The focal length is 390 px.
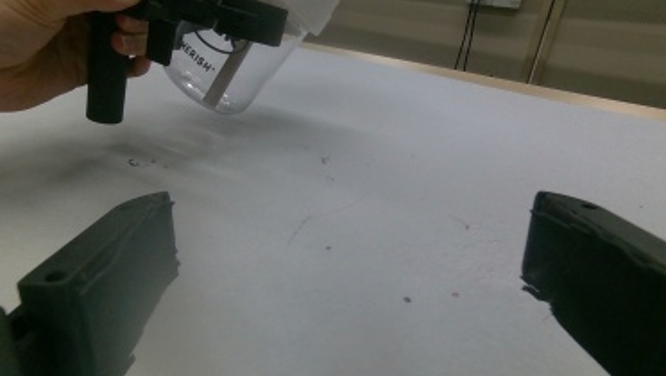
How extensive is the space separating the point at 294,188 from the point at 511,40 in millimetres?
1367

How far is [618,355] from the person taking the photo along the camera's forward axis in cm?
7.2

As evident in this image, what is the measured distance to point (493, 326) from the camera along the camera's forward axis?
0.163 meters

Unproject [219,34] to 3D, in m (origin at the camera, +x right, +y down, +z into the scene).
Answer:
(-0.069, -0.093, 0.231)

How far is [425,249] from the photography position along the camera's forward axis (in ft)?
0.653

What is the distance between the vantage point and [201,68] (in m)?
0.245

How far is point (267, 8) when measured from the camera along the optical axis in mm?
219

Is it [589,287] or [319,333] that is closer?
[589,287]

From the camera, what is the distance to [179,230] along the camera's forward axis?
0.669 feet

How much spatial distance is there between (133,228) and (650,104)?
158.3 cm

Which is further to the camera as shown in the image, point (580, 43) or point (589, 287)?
point (580, 43)

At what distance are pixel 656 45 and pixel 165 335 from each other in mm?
1525

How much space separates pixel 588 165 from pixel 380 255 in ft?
0.589

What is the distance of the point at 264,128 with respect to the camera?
0.307 metres

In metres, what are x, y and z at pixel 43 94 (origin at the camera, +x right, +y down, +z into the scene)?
(-0.180, -0.059, 0.231)

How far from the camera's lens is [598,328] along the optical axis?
0.076 metres

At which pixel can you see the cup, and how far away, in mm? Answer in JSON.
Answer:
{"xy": [231, 67], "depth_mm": 246}

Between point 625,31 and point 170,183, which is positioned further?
point 625,31
